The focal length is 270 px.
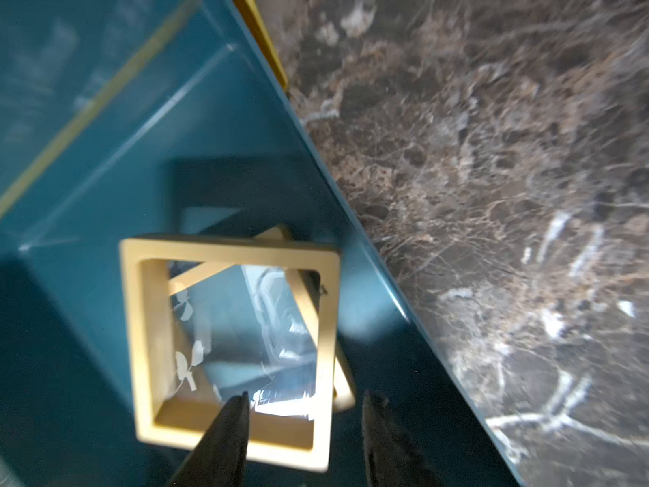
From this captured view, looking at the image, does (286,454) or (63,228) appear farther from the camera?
(63,228)

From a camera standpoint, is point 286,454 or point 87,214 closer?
point 286,454

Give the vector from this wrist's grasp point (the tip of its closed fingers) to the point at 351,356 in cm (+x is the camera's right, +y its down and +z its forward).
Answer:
(2.2, 0.5, 5.7)

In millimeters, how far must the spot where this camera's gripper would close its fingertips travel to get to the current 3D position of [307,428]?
45

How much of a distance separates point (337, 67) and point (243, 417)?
142 mm

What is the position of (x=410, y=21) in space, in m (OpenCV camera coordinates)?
(0.038, -0.094, 0.130)

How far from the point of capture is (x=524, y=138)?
0.437 ft

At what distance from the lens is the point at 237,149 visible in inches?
5.46

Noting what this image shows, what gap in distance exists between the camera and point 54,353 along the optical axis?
0.475ft

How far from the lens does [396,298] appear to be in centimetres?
14.5

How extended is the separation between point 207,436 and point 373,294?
0.321 ft

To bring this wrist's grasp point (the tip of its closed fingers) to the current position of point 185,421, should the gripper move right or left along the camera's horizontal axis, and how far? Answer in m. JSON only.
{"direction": "left", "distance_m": 0.060}

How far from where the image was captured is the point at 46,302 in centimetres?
15.3

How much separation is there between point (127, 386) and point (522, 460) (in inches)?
9.32

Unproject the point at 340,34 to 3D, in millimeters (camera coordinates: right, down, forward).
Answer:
(7, -92, 132)

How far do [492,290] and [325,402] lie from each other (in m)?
0.097

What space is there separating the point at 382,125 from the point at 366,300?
0.082 metres

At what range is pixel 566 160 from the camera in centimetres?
13.3

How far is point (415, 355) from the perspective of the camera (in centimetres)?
14.9

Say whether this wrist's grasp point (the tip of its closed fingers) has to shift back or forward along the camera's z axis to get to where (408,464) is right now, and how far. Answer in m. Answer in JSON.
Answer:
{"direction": "back", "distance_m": 0.030}

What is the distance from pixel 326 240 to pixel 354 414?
0.313ft

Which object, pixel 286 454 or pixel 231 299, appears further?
pixel 231 299

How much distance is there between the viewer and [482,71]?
131 millimetres

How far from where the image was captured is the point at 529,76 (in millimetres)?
130

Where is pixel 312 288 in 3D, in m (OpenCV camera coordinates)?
(-0.006, 0.021, 0.132)
